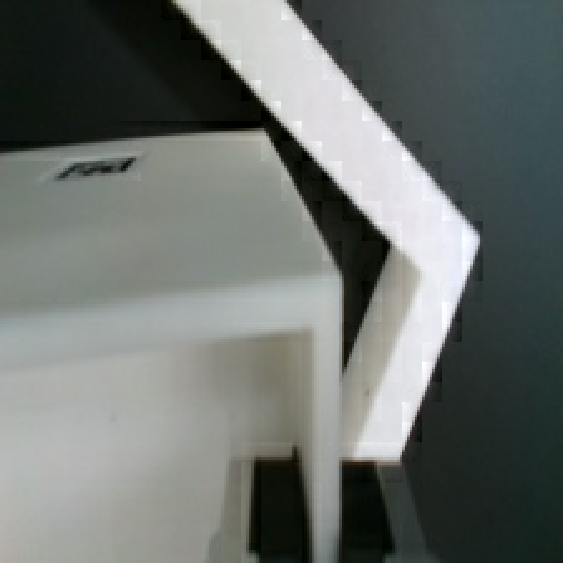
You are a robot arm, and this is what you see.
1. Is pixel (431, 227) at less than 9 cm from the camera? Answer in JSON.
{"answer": false}
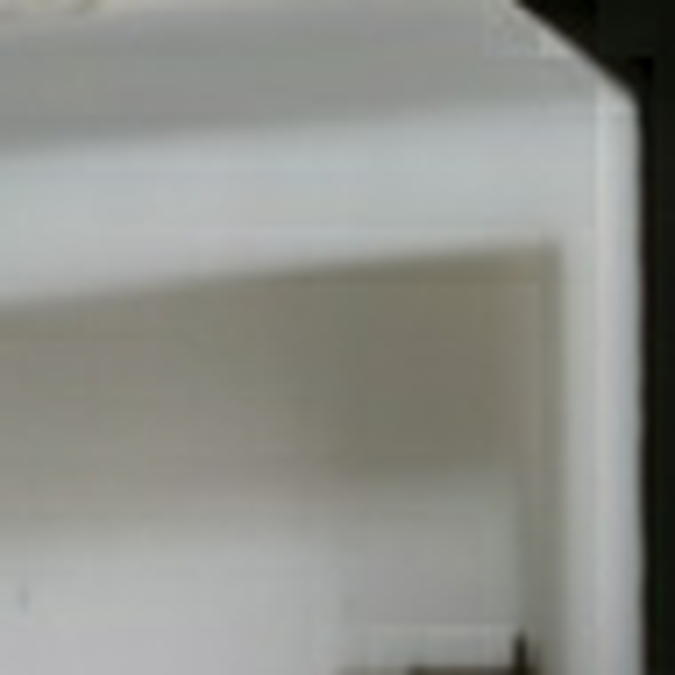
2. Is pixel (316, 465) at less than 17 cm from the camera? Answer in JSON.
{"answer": true}
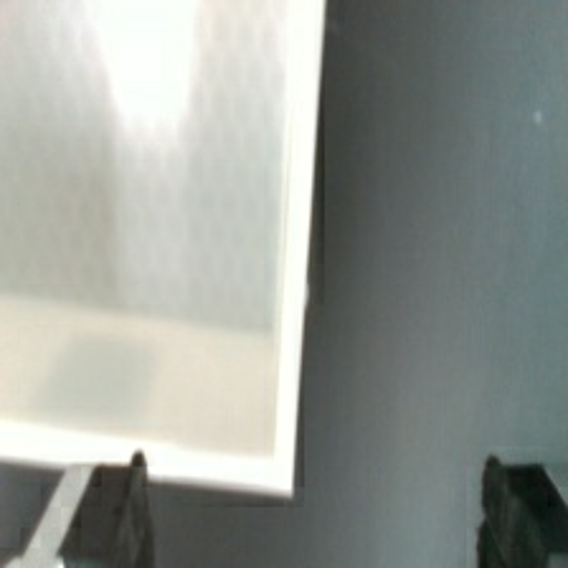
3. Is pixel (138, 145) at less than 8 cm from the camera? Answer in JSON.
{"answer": false}
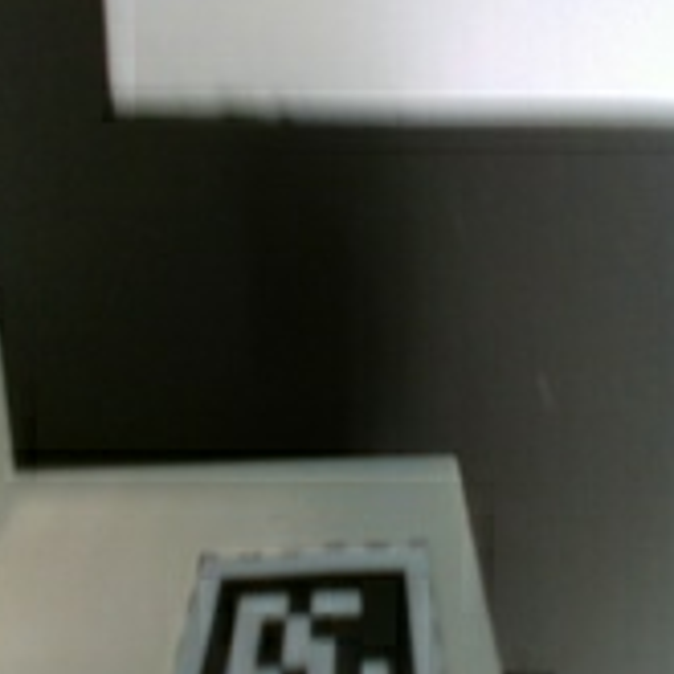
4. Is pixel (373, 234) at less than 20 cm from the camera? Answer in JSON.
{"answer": true}
